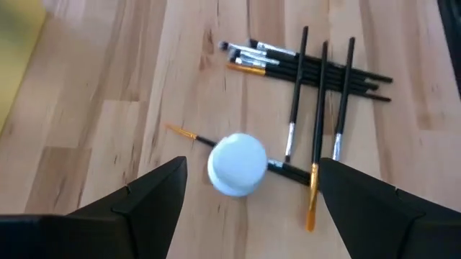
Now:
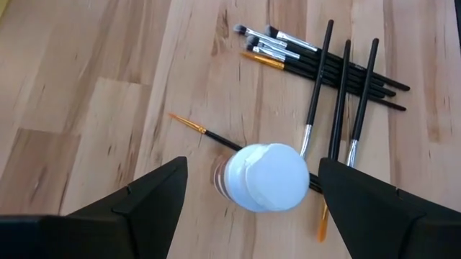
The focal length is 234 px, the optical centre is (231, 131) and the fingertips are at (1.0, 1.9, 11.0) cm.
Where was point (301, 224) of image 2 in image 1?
[291, 215]
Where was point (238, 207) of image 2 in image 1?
[230, 202]
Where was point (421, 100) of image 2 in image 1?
[407, 90]
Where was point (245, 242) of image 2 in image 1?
[238, 235]
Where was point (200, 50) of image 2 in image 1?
[189, 67]
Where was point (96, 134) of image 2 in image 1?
[104, 147]
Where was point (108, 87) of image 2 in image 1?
[112, 107]
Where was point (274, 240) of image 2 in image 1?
[265, 231]
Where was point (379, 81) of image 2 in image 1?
[361, 76]
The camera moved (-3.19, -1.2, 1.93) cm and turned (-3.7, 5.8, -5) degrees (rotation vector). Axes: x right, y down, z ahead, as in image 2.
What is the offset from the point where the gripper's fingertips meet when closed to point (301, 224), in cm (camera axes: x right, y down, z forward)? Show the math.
In image 1: (291, 215)
Lens distortion: small
With the camera's turn undone = (291, 215) rotated by (3.7, -5.8, 5) degrees = (259, 201)
Shift in x = 259 − 301 = -42 px
Pixels from centre = 259 − 231 = 28 px
Depth = (focal length × move right − pixels from centre × move ahead) ÷ shift = (234 × (-3.19) − 28 × 1.93) ÷ (-42) = (-746.46 − 54.04) ÷ (-42) = -800.5 ÷ (-42) = 19.1 cm
Right of the camera = (x − centre x) × depth ÷ focal length = (301 − 231) × 19.1 ÷ 234 = 5.7 cm
Down from the camera = (y − centre y) × depth ÷ focal length = (224 − 131) × 19.1 ÷ 234 = 7.6 cm
Offset = (right, down, depth) − fingertips = (5.7, 7.6, 19.1) − (1.0, 1.9, 11.0) = (4.7, 5.7, 8.1) cm
Would closing now pinch that exact spot? no
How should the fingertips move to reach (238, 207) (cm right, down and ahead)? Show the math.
In image 1: (230, 202)
Lens distortion: small
With the camera's turn undone = (230, 202) rotated by (3.7, -5.8, 5) degrees = (201, 185)
Shift in x = 201 − 238 = -37 px
Pixels from centre = 201 − 231 = -30 px
Depth = (focal length × move right − pixels from centre × move ahead) ÷ shift = (234 × (-3.19) − (-30) × 1.93) ÷ (-37) = (-746.46 − (-57.9)) ÷ (-37) = -688.56 ÷ (-37) = 18.6 cm
Right of the camera = (x − centre x) × depth ÷ focal length = (238 − 231) × 18.6 ÷ 234 = 0.6 cm
Down from the camera = (y − centre y) × depth ÷ focal length = (207 − 131) × 18.6 ÷ 234 = 6.0 cm
Offset = (right, down, depth) − fingertips = (0.6, 6.0, 18.6) − (1.0, 1.9, 11.0) = (-0.4, 4.1, 7.6) cm
Would closing now pinch that exact spot? no
